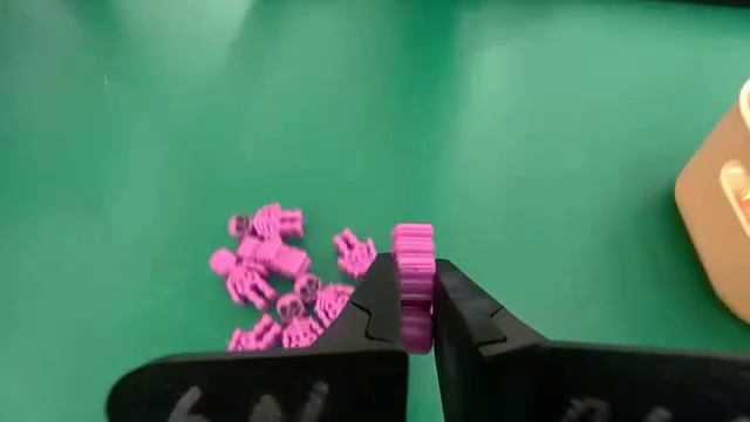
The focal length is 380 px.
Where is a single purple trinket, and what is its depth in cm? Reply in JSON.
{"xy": [413, 281], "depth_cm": 9.7}
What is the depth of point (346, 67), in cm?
25.7
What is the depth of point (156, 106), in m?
0.24
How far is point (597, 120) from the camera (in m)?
0.23
